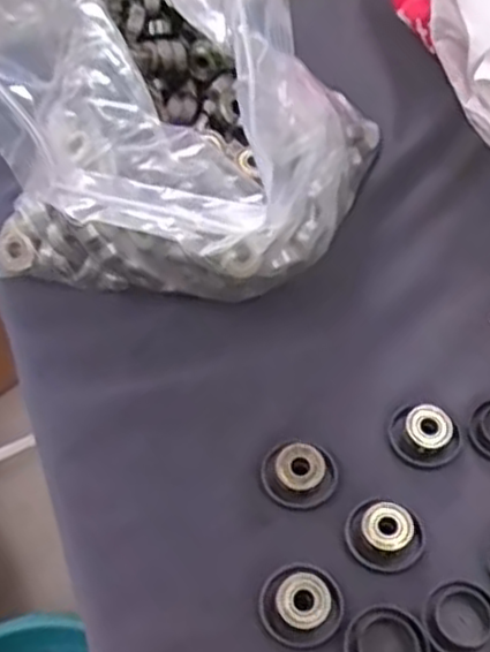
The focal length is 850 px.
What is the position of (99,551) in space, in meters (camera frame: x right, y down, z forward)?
(-0.064, 0.099, 0.377)

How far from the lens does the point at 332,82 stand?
55.5 cm

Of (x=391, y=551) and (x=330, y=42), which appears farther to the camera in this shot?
(x=330, y=42)

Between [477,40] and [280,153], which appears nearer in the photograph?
[280,153]

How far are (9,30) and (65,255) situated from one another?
0.11 metres

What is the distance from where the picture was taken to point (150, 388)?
0.41 meters

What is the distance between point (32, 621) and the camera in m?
0.74

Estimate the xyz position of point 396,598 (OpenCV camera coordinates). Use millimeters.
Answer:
(63, 113, 349)

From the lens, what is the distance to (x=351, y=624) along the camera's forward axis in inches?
13.39

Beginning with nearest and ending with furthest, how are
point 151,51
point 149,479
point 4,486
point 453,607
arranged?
1. point 453,607
2. point 149,479
3. point 151,51
4. point 4,486

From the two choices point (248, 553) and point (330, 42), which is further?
point (330, 42)

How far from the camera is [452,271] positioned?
465mm

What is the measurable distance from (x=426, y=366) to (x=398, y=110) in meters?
0.21

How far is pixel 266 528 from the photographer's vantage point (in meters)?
0.37

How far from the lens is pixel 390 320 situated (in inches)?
17.17

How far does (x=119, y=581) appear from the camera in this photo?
0.37 metres

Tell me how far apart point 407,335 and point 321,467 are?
3.77 inches

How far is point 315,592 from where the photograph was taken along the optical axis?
0.34 m

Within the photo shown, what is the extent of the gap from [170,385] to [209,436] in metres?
0.03

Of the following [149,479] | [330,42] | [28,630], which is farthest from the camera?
[28,630]

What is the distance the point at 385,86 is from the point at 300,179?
0.891 feet

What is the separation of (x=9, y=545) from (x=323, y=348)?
55.8 cm

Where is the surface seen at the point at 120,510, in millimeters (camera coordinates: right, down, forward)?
(-55, 83, 381)
